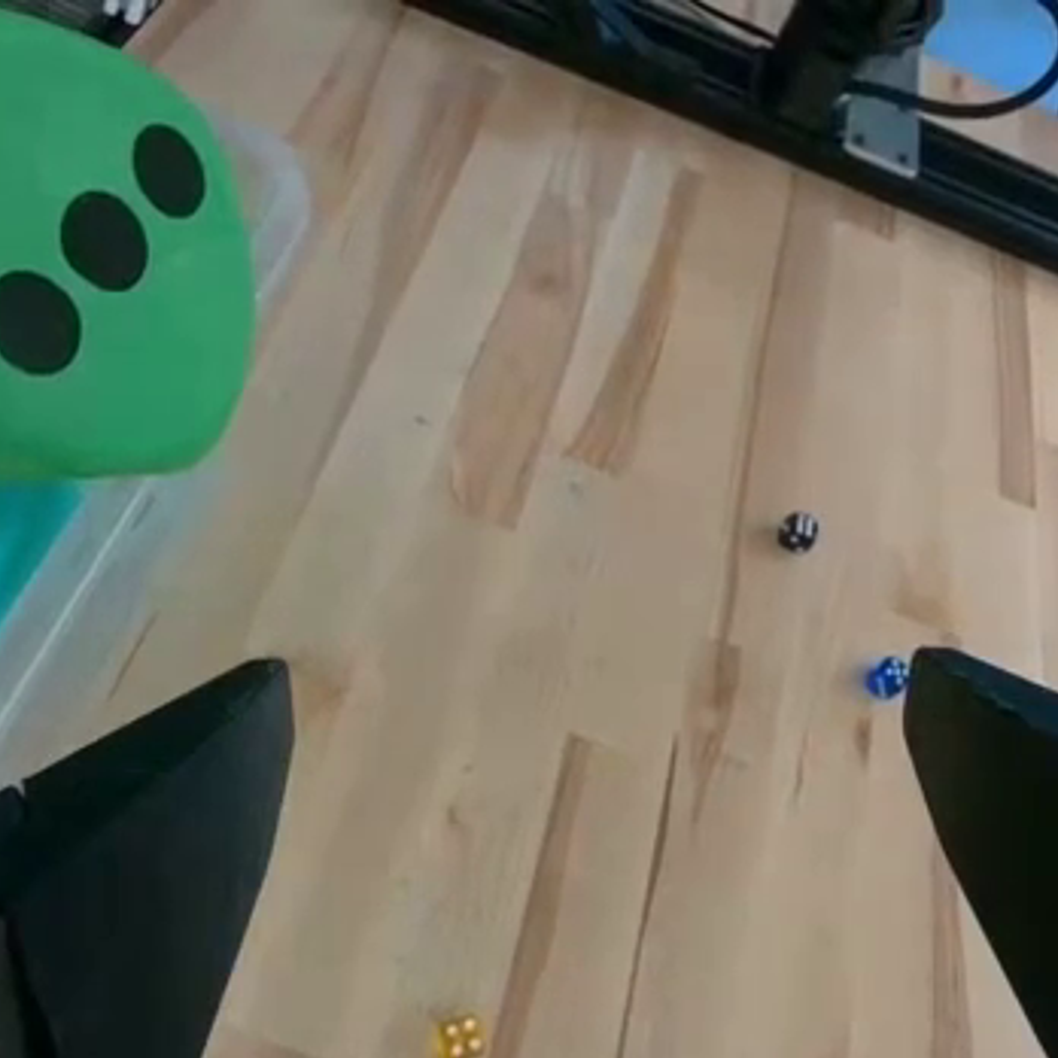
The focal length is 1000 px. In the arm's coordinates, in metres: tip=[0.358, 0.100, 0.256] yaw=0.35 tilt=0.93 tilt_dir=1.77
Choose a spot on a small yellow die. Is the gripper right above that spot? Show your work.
Small yellow die: at (457, 1032)
Spot straight below the gripper: (393, 1009)
Error right in the image ≈ 0.022 m
Error up in the image ≈ -0.007 m
Image right, in the arm's axes = (cos(yaw), sin(yaw)) = (cos(0.35), sin(0.35)) = (0.939, 0.343)
Image up, in the arm's axes = (-sin(yaw), cos(yaw)) = (-0.343, 0.939)
Move = error right * image right + error up * image up = 0.022 * (0.939, 0.343) + (-0.007) * (-0.343, 0.939) = (0.023, 0.001) m
Target = tip + move = (0.358, 0.100) + (0.023, 0.001) = (0.381, 0.101) m
Length of the move = sqrt(0.023^2 + 0.001^2) = 0.023 m
Lined up (within 0.02 m)? 0.023 >= 0.02, so no
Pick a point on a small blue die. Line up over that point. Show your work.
Small blue die: at (883, 679)
Spot straight below the gripper: (393, 1009)
Error right in the image ≈ 0.205 m
Error up in the image ≈ 0.140 m
Image right, in the arm's axes = (cos(yaw), sin(yaw)) = (cos(0.35), sin(0.35)) = (0.939, 0.343)
Image up, in the arm's axes = (-sin(yaw), cos(yaw)) = (-0.343, 0.939)
Move = error right * image right + error up * image up = 0.205 * (0.939, 0.343) + 0.140 * (-0.343, 0.939) = (0.144, 0.202) m
Target = tip + move = (0.358, 0.100) + (0.144, 0.202) = (0.502, 0.302) m
Length of the move = sqrt(0.144^2 + 0.202^2) = 0.248 m
Already lined up (within 0.02 m)? 0.248 >= 0.02, so no
